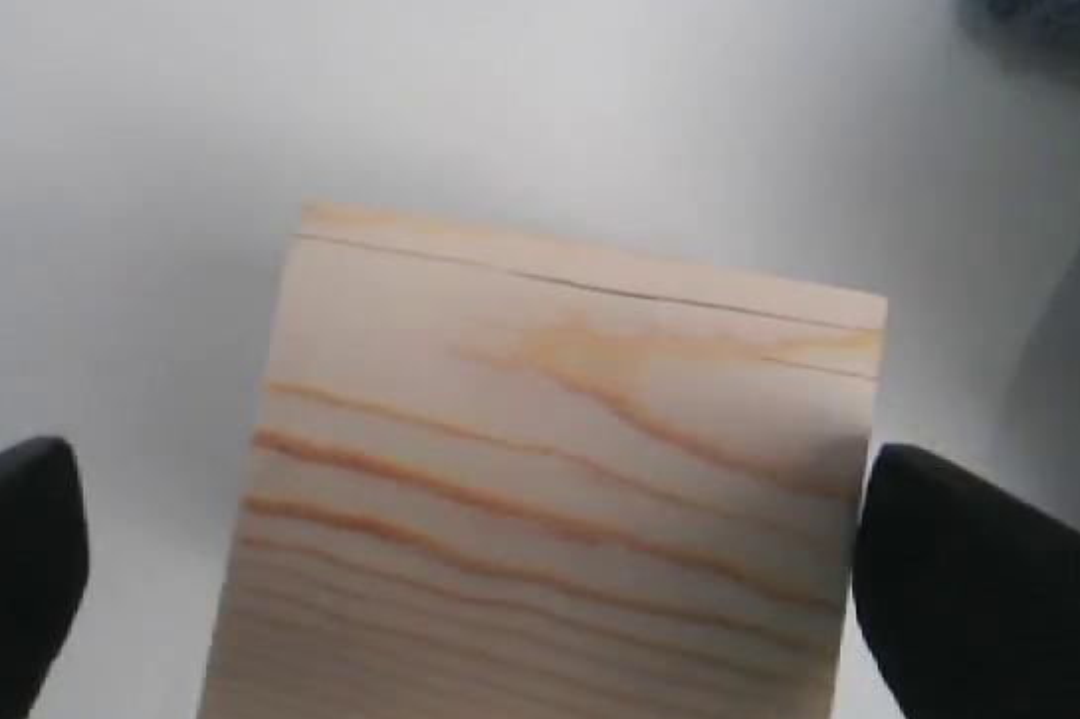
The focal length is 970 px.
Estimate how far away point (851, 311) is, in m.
0.111
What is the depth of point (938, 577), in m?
0.103
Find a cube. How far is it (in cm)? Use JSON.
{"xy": [559, 508], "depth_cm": 11.3}
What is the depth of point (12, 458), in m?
0.109
